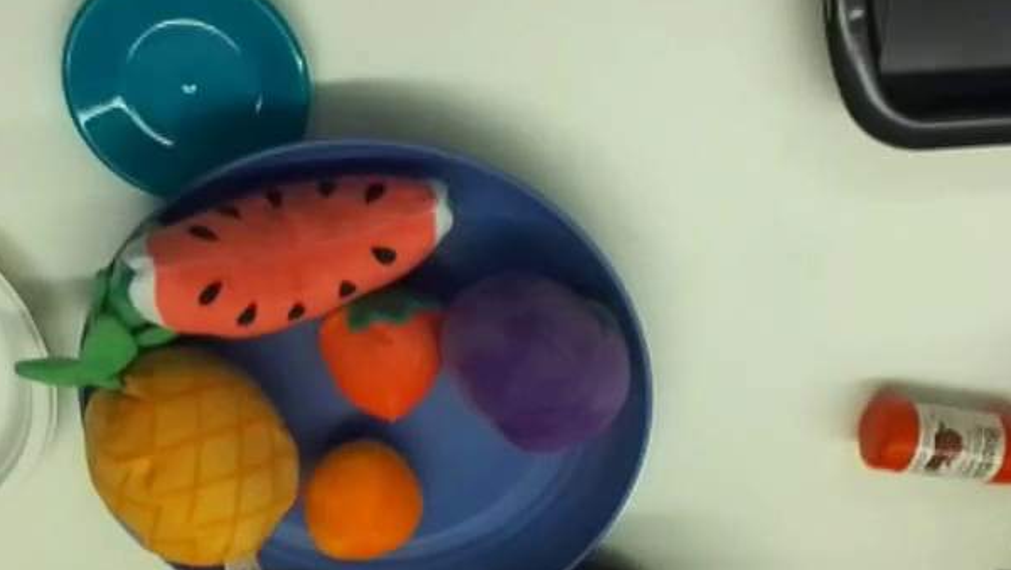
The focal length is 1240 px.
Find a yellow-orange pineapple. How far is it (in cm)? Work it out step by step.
Position in the image: (189, 440)
Opposite edges: (121, 375), (263, 542)
Span in pixels = sqrt((263 - 121)^2 + (542 - 375)^2) = 219 px
Actual span: about 9.1 cm
Distance = focal length * actual span / span in pixels = 1240 * 9.1 / 219 = 51.5 cm
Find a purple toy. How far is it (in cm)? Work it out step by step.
Position in the image: (534, 348)
Opposite edges: (466, 290), (608, 424)
Span in pixels = sqrt((608 - 466)^2 + (424 - 290)^2) = 195 px
Actual span: about 7.9 cm
Distance = focal length * actual span / span in pixels = 1240 * 7.9 / 195 = 50.2 cm
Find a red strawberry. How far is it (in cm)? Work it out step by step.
Position in the image: (376, 334)
Opposite edges: (361, 297), (418, 402)
Span in pixels = sqrt((418 - 361)^2 + (402 - 297)^2) = 119 px
Actual span: about 5.0 cm
Distance = focal length * actual span / span in pixels = 1240 * 5.0 / 119 = 52.1 cm
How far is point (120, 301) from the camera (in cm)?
49.4
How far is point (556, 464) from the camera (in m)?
0.586
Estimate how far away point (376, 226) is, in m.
0.486
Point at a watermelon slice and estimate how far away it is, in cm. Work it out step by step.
Position in the image: (265, 258)
Opposite edges: (130, 304), (448, 202)
Span in pixels = sqrt((448 - 130)^2 + (304 - 202)^2) = 334 px
Actual span: about 13.1 cm
Distance = focal length * actual span / span in pixels = 1240 * 13.1 / 334 = 48.6 cm
